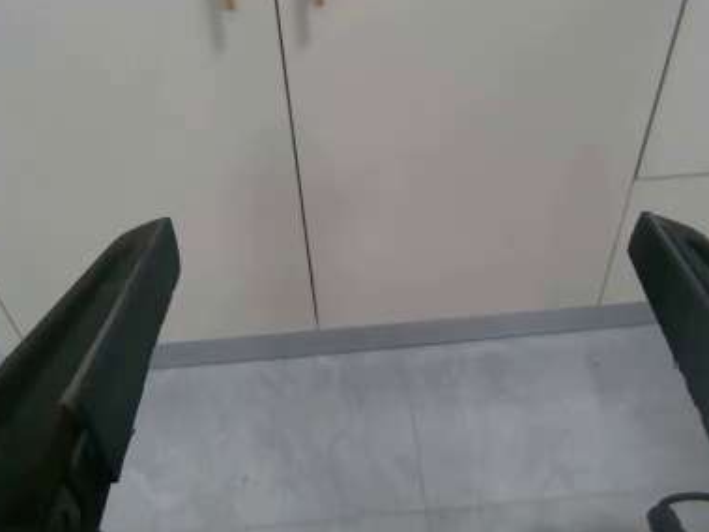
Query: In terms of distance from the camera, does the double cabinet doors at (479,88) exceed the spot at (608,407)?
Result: no
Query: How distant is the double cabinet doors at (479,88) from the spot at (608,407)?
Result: 513mm
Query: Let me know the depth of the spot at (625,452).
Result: 820mm
